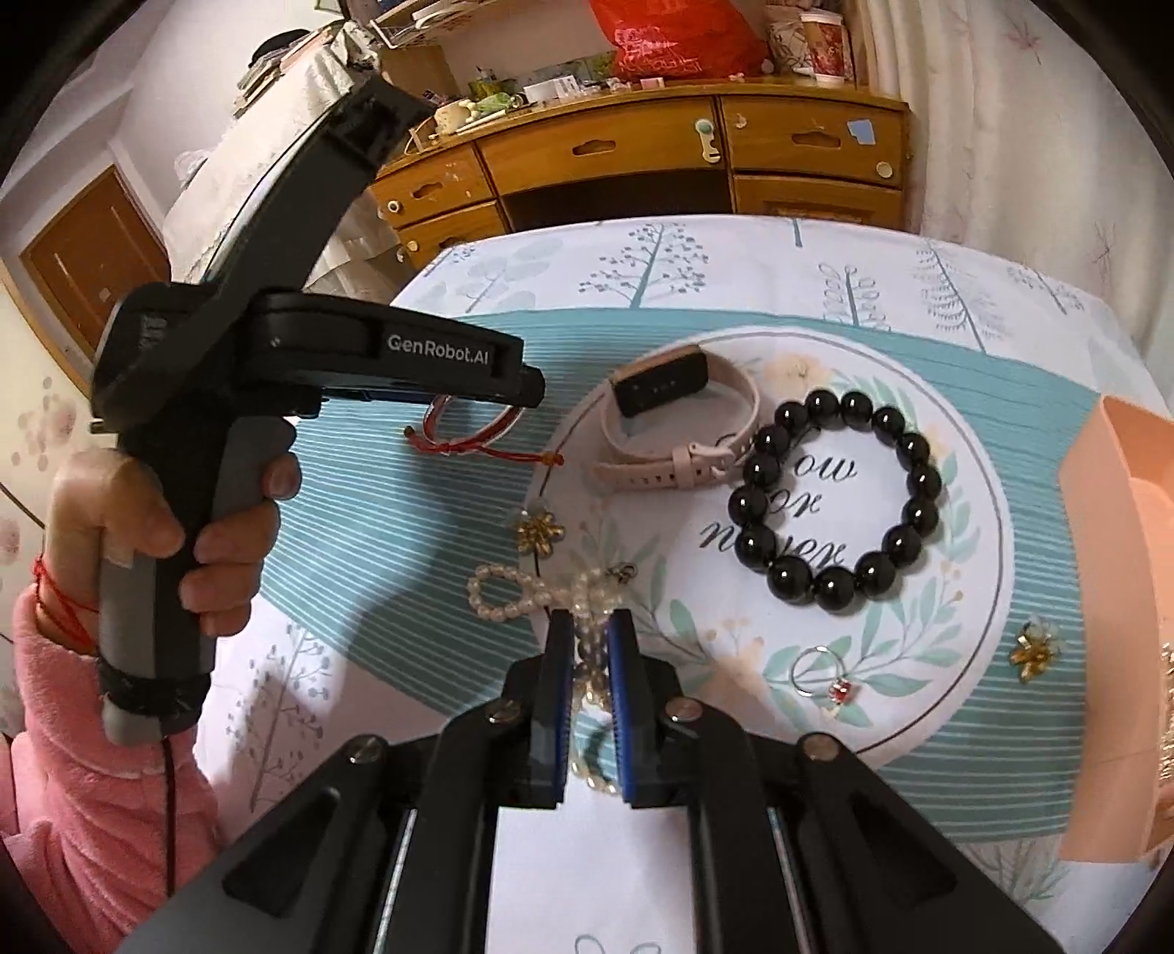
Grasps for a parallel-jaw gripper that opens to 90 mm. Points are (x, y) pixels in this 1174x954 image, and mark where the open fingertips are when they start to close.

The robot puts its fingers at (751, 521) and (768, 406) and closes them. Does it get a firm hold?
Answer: No

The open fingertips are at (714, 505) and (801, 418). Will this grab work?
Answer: No

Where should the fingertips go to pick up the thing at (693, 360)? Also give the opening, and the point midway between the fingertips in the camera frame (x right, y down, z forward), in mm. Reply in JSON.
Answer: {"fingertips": [[708, 423], [820, 499]], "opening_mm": 56, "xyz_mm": [66, -18, 161]}

